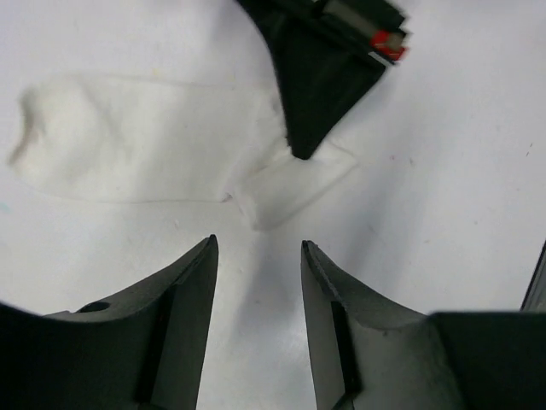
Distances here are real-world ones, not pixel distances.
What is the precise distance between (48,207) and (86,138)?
0.055m

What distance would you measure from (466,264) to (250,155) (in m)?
0.171

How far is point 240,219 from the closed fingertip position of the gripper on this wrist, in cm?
8.6

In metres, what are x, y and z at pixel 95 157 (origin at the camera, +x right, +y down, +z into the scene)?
(-0.127, -0.036, 0.237)

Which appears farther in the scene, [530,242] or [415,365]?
[530,242]

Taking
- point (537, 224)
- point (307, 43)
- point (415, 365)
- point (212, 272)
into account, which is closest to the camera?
point (415, 365)

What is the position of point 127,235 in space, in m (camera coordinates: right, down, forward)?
(-0.100, 0.019, 0.230)

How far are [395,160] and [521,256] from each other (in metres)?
0.112

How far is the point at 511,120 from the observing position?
9.86 inches

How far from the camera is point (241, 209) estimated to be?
0.769 feet

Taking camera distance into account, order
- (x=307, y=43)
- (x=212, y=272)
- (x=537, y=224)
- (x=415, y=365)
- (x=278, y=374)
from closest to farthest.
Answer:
(x=415, y=365)
(x=212, y=272)
(x=307, y=43)
(x=278, y=374)
(x=537, y=224)

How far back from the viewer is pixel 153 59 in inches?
9.69

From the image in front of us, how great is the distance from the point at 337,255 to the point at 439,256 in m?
0.072

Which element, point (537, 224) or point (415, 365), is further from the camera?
point (537, 224)

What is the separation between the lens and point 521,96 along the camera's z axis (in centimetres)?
25.4

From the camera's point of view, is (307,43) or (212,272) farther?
(307,43)

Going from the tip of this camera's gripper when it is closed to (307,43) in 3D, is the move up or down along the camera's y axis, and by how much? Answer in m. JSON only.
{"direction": "up", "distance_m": 0.107}

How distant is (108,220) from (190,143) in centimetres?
7.8

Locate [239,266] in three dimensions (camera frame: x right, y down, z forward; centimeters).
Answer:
(-2.2, 4.1, 22.8)

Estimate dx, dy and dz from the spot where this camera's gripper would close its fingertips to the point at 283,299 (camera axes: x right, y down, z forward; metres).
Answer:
(0.014, 0.044, 0.076)

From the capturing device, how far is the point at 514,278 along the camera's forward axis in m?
0.232

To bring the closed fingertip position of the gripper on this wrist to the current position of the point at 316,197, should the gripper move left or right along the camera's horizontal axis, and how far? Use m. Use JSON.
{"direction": "right", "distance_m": 0.037}

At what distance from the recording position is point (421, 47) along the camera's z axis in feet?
0.845

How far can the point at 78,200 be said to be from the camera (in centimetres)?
23.2

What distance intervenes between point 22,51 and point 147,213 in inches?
6.24

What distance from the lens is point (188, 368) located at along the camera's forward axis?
99 mm

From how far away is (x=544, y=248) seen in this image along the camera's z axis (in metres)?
0.236
